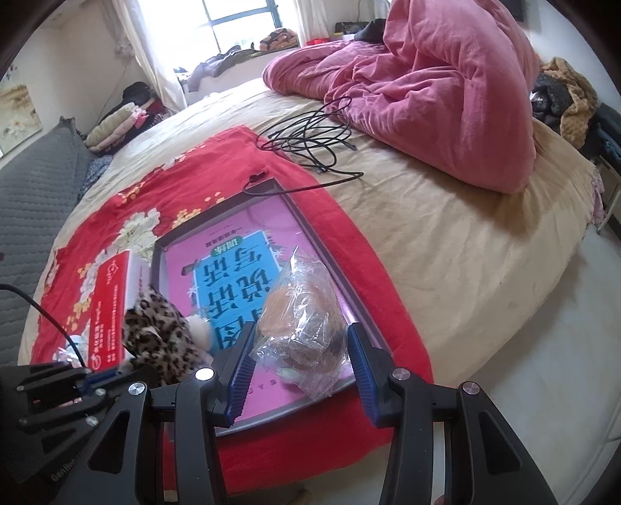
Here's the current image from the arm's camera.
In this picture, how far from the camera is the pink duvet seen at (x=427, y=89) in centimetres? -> It's about 25.7 cm away.
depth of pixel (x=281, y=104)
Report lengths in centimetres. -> That's 73.9 cm.
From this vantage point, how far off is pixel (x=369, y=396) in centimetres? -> Its depth is about 7.6 cm.
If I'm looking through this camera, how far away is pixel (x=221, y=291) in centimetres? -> Its depth is about 28.4 cm.
